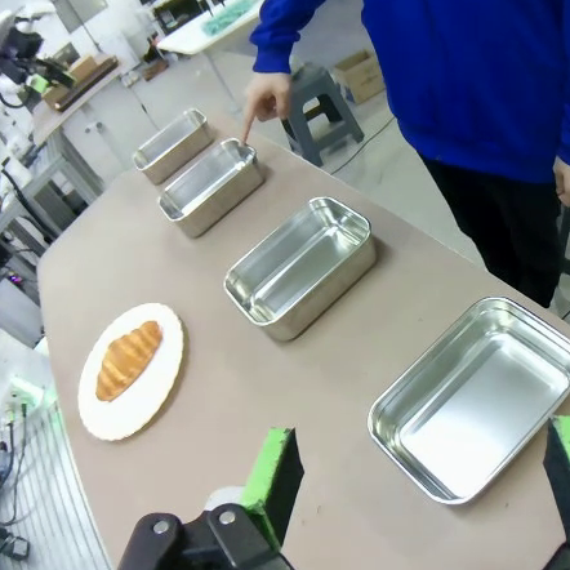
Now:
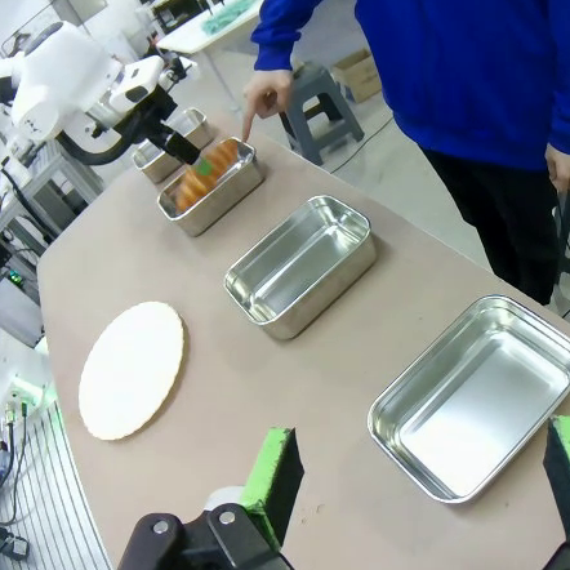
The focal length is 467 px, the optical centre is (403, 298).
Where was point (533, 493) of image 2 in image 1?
[533, 493]
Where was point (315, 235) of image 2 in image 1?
[315, 236]
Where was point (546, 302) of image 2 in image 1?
[546, 305]
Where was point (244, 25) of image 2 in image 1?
[244, 26]
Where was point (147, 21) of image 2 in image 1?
[147, 22]
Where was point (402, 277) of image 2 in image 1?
[403, 279]
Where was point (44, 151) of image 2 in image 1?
[44, 152]
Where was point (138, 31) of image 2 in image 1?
[138, 32]
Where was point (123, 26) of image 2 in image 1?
[123, 27]
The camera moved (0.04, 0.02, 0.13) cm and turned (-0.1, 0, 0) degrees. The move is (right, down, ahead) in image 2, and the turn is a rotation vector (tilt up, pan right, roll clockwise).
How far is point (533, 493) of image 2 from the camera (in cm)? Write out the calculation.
Same point in image 1: (533, 493)
Lens distortion: too large to triangulate
Depth ≈ 38.5 cm
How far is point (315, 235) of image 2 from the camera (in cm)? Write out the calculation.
Same point in image 1: (315, 236)
Lens distortion: small
Corrected for the turn = (315, 236) rotated by (0.1, 0, 0) degrees = (315, 235)
Disparity in x = 315 - 315 = 0 px, too small to triangulate
Depth ≈ 63.4 cm
